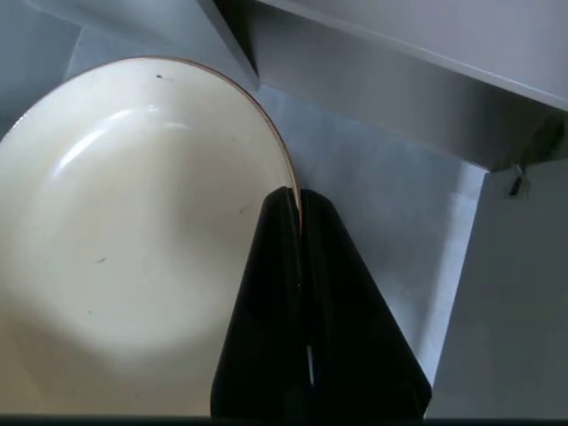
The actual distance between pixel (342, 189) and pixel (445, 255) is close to 21.3 centimetres.
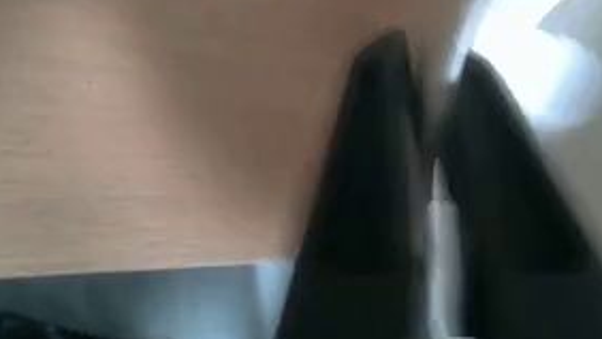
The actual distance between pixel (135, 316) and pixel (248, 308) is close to 17.7 centimetres.
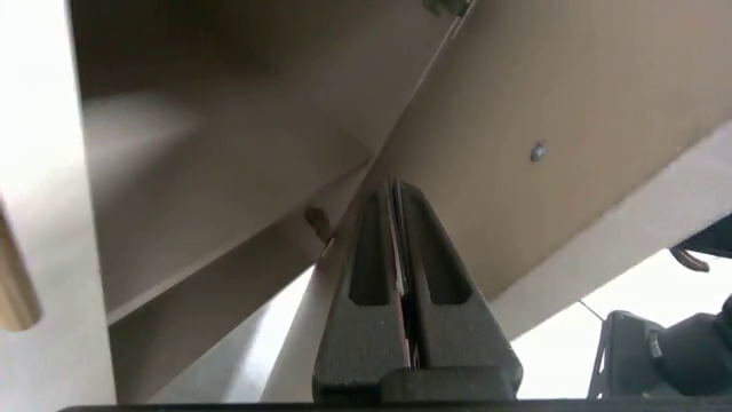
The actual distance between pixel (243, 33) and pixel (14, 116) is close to 51.6 centimetres.
